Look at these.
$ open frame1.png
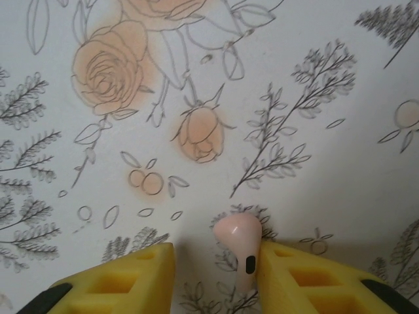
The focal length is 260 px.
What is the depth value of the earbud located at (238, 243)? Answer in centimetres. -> 8.6
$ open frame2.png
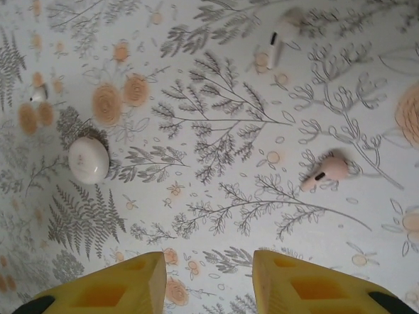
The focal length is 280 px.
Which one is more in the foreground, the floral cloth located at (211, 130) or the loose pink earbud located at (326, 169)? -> loose pink earbud
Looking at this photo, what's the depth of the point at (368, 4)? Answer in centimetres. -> 15.9
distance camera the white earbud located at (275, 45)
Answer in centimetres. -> 17.7
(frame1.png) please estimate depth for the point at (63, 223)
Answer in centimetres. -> 10.5
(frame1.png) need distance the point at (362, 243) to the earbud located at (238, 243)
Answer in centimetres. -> 4.4
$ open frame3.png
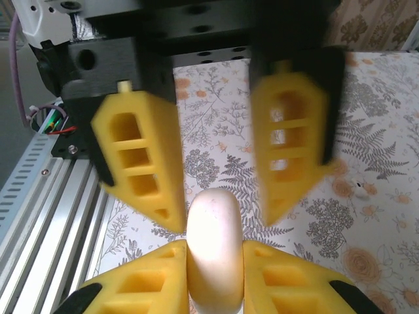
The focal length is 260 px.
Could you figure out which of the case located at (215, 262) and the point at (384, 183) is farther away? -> point at (384, 183)
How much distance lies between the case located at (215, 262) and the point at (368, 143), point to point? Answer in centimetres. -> 43.1
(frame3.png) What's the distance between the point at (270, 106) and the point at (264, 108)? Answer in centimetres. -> 0.2
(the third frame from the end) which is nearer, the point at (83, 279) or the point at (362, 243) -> point at (83, 279)
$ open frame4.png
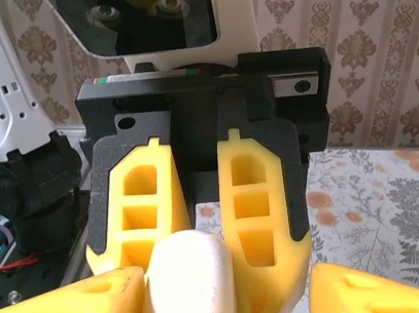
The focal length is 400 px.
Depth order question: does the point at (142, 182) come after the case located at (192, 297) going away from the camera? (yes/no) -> Yes
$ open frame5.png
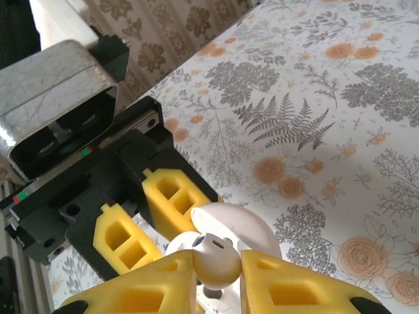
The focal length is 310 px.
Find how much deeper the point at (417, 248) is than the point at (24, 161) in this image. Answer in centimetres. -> 17.5
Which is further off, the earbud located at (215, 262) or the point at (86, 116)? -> point at (86, 116)
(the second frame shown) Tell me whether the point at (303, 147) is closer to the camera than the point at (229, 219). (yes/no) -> Yes
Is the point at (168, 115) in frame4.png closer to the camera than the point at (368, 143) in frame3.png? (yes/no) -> Yes
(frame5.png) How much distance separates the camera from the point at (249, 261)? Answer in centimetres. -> 8.2
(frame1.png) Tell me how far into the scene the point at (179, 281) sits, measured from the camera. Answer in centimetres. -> 10.2
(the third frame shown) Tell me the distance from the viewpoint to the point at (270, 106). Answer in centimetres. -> 8.0
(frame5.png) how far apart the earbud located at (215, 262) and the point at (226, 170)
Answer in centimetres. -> 33.7
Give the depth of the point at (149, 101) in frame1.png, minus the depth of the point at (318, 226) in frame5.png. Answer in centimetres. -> -23.4
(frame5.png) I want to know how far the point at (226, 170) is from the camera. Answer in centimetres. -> 42.3
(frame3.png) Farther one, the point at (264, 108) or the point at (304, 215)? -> point at (304, 215)
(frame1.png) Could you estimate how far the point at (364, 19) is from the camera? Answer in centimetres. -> 7.4
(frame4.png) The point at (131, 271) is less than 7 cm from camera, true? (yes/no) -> No
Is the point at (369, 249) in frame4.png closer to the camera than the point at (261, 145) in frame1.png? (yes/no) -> No
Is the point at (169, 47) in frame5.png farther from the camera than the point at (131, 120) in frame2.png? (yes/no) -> Yes
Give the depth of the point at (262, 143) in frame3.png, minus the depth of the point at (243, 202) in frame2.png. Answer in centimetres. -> -13.3
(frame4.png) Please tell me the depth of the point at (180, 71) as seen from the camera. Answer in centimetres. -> 15.0
